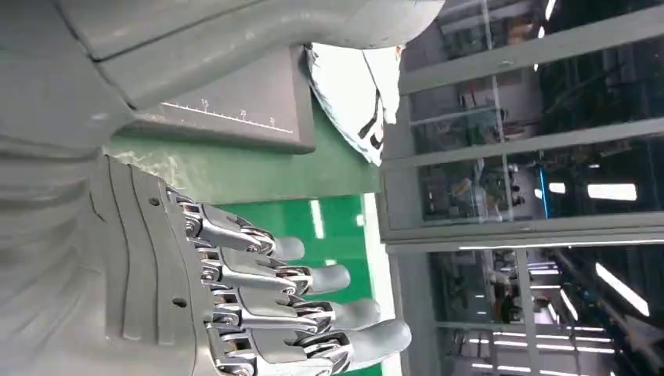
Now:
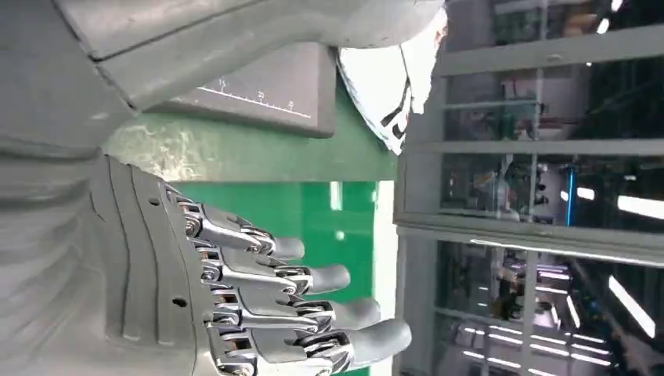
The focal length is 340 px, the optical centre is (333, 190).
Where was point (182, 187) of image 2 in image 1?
hidden
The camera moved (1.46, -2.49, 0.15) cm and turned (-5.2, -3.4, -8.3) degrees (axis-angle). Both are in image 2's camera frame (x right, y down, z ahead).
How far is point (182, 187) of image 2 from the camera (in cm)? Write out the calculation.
Match in image 1: hidden, so can't triangulate
Estimated depth ≈ 32.2 cm
